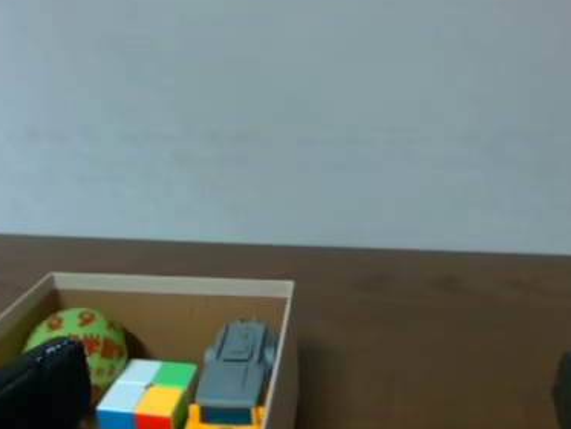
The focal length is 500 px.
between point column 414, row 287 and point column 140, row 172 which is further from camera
point column 140, row 172
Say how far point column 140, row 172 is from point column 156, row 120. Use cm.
around 7.2 centimetres
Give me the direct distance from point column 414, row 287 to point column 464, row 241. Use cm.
around 11.1 centimetres
